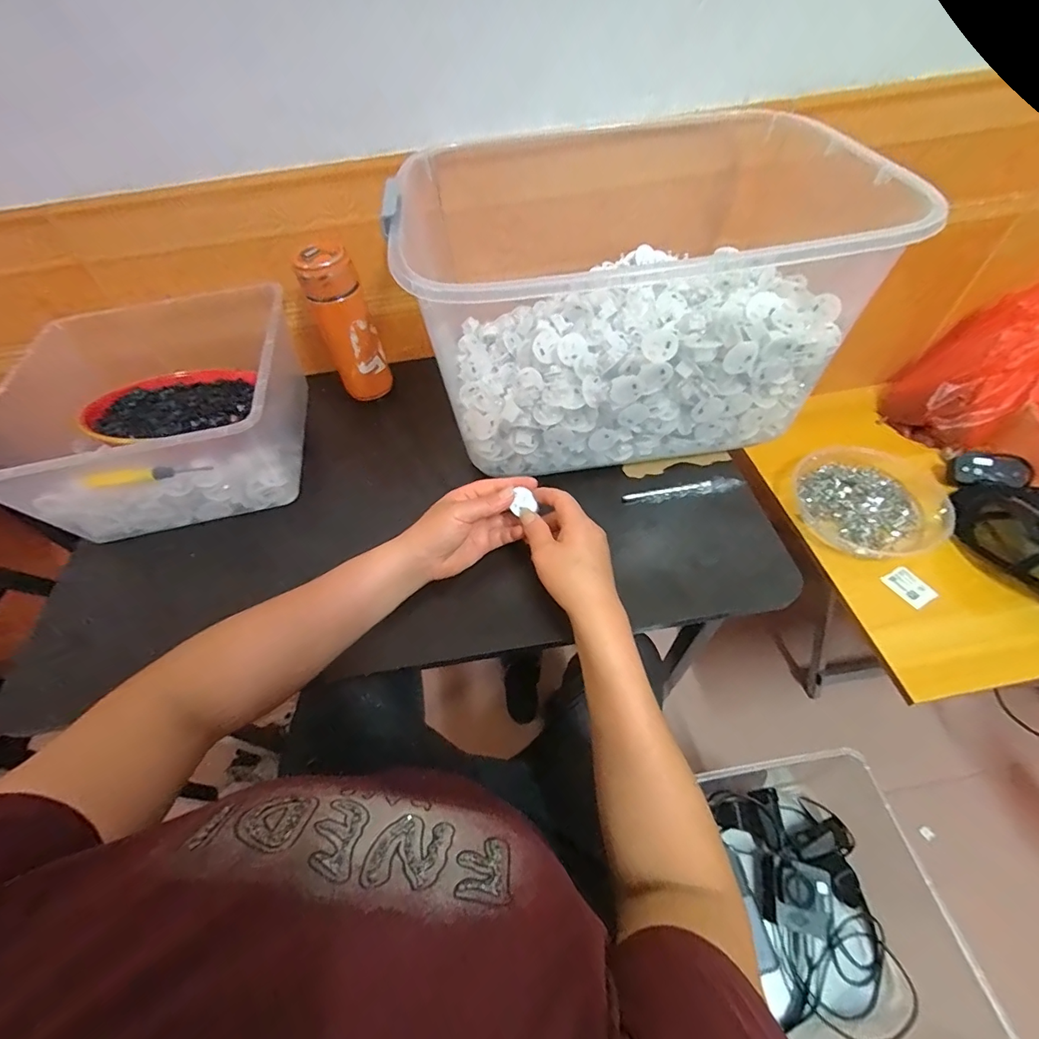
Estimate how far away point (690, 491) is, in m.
0.523
